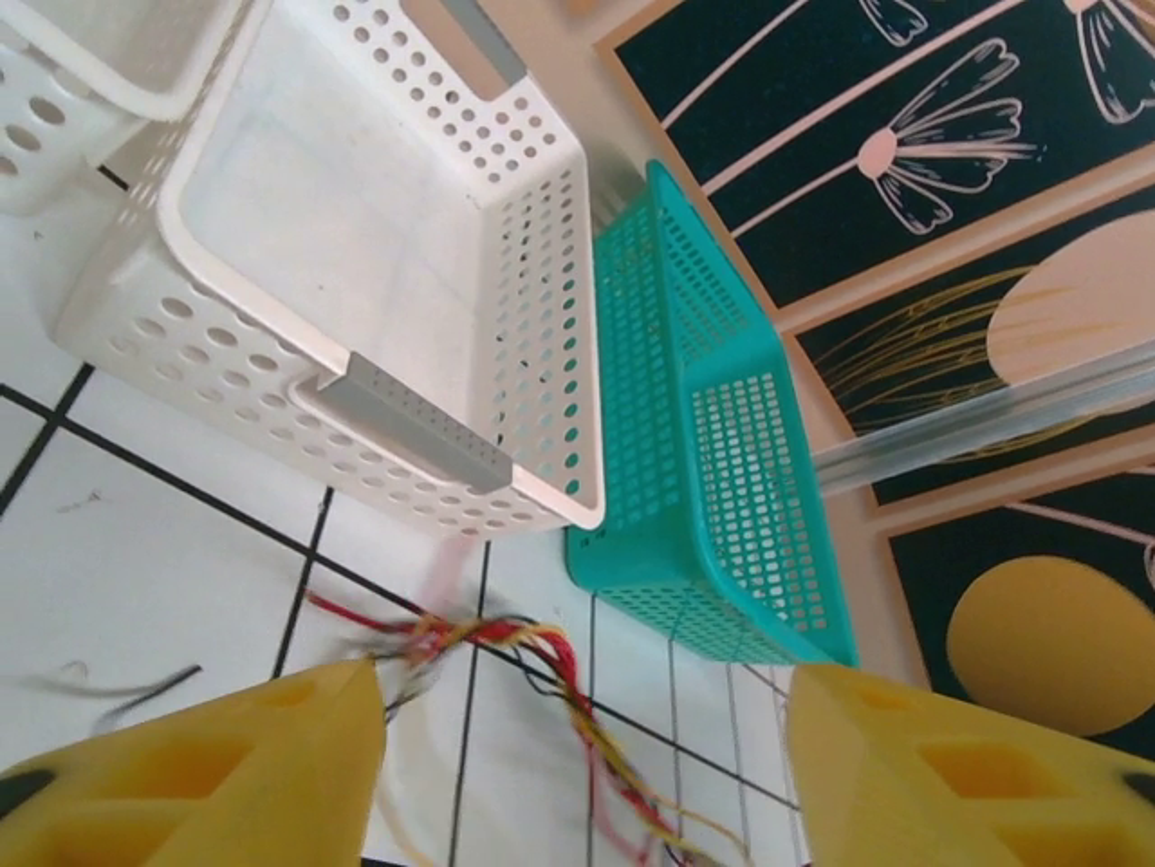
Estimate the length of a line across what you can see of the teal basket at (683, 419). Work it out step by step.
Real span ≈ 33.2 cm
Edges: (621, 216), (724, 659)
Apparent span = √((724 − 621)² + (659 − 216)²) = 455 px
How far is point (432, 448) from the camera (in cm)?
25.0
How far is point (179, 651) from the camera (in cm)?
22.7
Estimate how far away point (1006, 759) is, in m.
0.071
